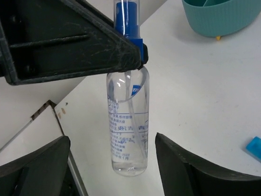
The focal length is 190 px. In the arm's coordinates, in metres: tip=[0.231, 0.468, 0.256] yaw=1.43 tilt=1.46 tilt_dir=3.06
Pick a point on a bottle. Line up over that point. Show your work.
Bottle: at (128, 128)
Going straight down, the gripper lands at: (112, 138)
Gap right in the picture ≈ 0.020 m
Gap up in the picture ≈ 0.000 m
Picture right, in the arm's axes = (cos(yaw), sin(yaw)) = (cos(1.43), sin(1.43)) = (0.140, 0.990)
Picture up, in the arm's axes = (-sin(yaw), cos(yaw)) = (-0.990, 0.140)
Move = gap right × picture right + gap up × picture up = 0.020 × (0.140, 0.990) + 0.000 × (-0.990, 0.140) = (0.003, 0.020) m
Target = tip + move = (0.231, 0.468) + (0.003, 0.020) = (0.234, 0.488) m
Length of the move = √(0.003² + 0.020²) = 0.02022 m
Lined up to begin with (within 0.02 m)? 0.02022 ≥ 0.02, so no
